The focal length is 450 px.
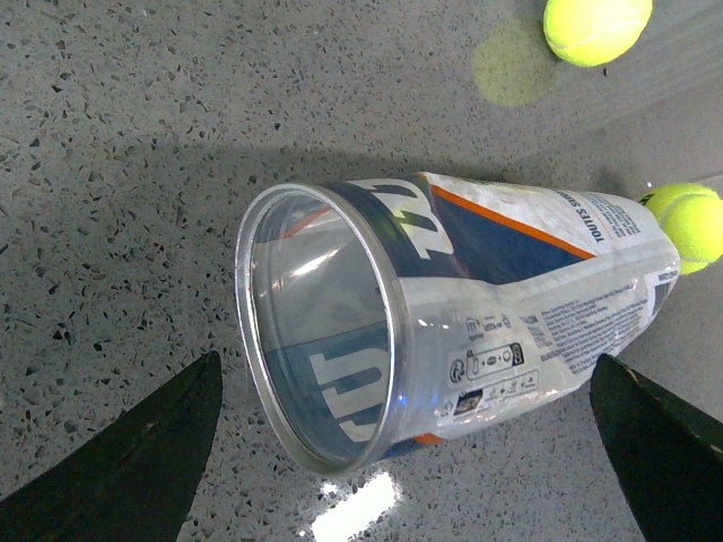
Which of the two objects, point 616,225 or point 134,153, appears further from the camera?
point 616,225

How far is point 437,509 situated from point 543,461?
0.271 feet

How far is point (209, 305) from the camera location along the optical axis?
143 millimetres

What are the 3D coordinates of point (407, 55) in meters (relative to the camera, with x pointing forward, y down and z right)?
(0.228, -0.113, 0.024)

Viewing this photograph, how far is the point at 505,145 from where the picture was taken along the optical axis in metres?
0.27

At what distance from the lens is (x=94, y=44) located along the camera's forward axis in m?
0.14

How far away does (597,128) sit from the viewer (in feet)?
1.19

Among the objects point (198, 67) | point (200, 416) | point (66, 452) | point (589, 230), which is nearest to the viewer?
point (200, 416)

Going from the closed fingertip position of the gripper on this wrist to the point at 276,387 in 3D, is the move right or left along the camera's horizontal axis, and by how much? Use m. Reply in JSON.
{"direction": "left", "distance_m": 0.037}

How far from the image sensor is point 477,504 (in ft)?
0.66

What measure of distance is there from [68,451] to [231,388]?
45 mm

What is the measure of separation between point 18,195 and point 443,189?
0.12 meters

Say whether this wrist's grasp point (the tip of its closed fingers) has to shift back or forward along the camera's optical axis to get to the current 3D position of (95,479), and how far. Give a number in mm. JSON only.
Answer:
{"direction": "back", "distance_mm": 38}

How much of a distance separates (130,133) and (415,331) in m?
0.11

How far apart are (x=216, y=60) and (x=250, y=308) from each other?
0.09 meters

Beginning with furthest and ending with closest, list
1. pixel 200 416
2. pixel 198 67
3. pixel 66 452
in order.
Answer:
pixel 198 67 > pixel 66 452 > pixel 200 416

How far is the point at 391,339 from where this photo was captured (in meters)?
0.10

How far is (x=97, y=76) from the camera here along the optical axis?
0.441 feet

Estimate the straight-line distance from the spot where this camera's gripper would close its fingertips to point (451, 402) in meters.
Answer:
0.02

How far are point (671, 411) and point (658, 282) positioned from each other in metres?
0.16

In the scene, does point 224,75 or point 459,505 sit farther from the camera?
point 459,505

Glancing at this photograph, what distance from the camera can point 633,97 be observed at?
434 millimetres

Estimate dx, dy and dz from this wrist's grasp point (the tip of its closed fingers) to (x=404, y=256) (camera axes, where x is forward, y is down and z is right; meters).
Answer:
(0.010, -0.027, 0.002)

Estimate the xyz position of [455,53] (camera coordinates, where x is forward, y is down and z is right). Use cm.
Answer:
(25.7, -12.8, 5.4)

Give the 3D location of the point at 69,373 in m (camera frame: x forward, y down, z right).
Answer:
(0.117, 0.025, -0.076)

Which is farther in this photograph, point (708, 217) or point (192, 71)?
point (708, 217)

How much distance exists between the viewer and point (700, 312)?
44.2cm
